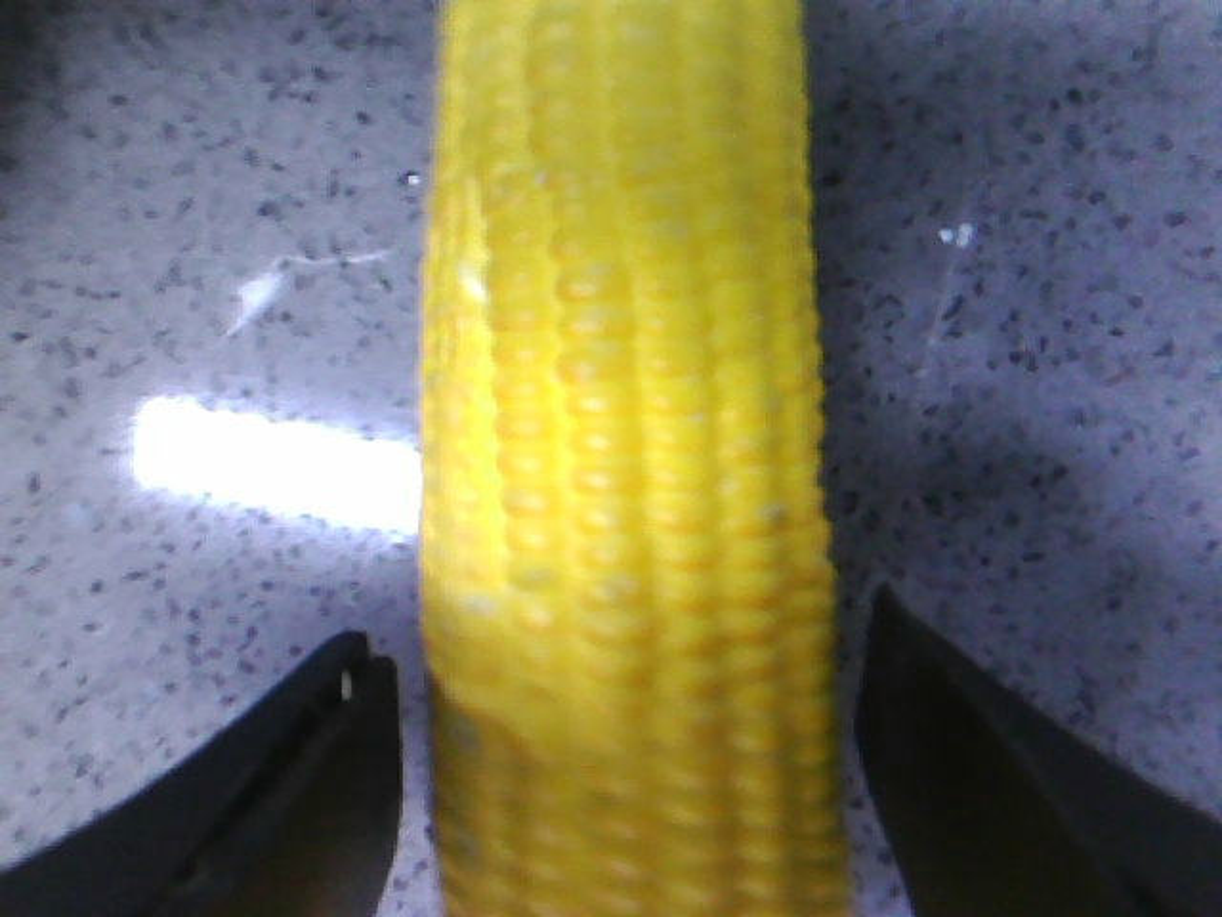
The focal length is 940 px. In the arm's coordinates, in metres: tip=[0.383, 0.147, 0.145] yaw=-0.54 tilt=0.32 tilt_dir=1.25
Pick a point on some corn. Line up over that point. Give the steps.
Corn: pixel (625, 574)
Where the gripper would land: (628, 694)
Offset right in the image ≈ 0.002 m
Offset up in the image ≈ 0.021 m
Image right, in the arm's axes = (cos(yaw), sin(yaw)) = (cos(-0.54), sin(-0.54)) = (0.858, -0.514)
Image up, in the arm's axes = (-sin(yaw), cos(yaw)) = (0.514, 0.858)
Move = offset right · image right + offset up · image up = 0.002 · (0.858, -0.514) + 0.021 · (0.514, 0.858) = (0.013, 0.017) m
New position = tip + move = (0.383, 0.147) + (0.013, 0.017) = (0.396, 0.164) m
Length of the move = √(0.013² + 0.017²) = 0.021 m
Lined up to begin with (within 0.02 m)? 0.021 ≥ 0.02, so no
